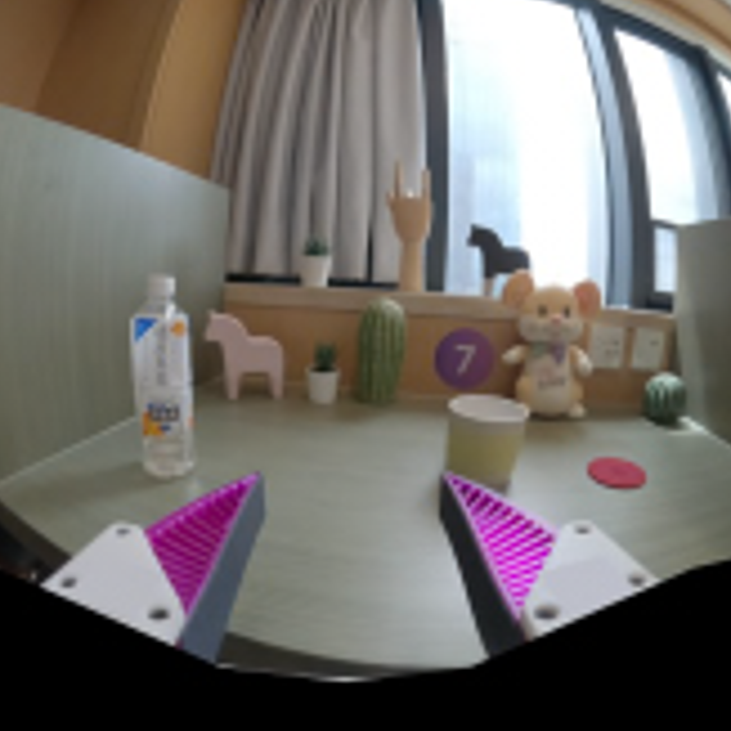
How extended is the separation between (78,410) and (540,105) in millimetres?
1667

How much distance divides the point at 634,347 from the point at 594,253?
2.442ft

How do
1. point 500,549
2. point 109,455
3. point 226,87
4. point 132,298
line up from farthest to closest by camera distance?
point 226,87
point 132,298
point 109,455
point 500,549

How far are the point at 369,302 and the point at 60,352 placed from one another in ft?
1.804

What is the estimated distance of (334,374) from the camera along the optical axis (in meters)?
0.690

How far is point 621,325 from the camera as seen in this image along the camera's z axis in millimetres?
679

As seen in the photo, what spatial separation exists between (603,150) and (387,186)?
0.963m

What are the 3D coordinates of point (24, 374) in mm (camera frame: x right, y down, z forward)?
(-378, 23, 311)

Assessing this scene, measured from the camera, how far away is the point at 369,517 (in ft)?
1.184

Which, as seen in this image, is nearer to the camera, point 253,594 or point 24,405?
point 253,594

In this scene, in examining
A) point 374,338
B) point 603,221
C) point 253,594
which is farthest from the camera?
point 603,221

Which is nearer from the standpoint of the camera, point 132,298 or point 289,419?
point 132,298

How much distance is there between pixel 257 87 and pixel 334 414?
0.986 metres

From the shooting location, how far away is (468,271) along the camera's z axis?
1.304 meters

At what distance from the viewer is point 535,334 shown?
63.5 centimetres

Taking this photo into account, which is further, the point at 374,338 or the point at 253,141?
the point at 253,141

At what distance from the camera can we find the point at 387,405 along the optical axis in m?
0.709

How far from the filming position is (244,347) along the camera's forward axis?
66.9cm

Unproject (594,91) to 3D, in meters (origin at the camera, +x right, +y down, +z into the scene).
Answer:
(0.977, -1.087, 1.098)

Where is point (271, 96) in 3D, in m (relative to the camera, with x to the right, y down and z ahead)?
(-0.276, -0.798, 0.947)

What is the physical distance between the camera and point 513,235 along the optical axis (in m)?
1.268

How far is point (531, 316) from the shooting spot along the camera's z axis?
0.636 meters

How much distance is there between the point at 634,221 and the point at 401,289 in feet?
3.181
